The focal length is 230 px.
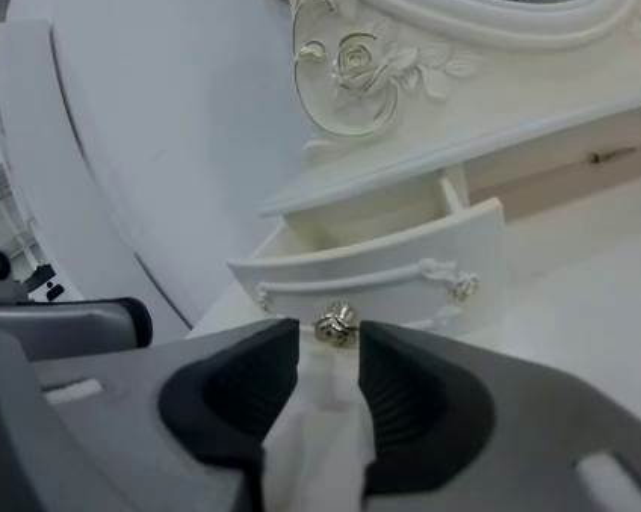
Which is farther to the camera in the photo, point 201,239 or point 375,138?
point 201,239

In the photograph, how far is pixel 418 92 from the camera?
0.199 meters

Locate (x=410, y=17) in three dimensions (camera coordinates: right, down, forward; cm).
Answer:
(9.5, -24.1, 14.5)

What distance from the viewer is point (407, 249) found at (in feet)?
0.311

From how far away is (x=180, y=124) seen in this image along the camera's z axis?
0.359m

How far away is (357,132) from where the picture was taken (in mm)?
244

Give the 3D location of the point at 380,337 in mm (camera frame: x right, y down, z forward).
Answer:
(23, 32, 86)

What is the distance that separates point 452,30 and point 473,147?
0.537 ft

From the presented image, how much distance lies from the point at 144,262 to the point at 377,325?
3.068 feet

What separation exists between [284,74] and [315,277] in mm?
307

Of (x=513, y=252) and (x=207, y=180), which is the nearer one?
(x=513, y=252)

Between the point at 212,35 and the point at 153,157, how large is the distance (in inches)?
12.53

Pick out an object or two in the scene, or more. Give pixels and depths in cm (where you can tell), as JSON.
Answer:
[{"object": "desk", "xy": [628, 277]}, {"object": "drawer", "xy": [371, 262], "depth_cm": 10.1}]

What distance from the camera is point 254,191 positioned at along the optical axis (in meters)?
0.396

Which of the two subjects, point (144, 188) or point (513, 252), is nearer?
point (513, 252)

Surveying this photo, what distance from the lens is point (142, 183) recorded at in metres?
0.498

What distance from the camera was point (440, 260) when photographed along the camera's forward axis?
95 mm

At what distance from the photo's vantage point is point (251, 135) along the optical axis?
1.089 ft
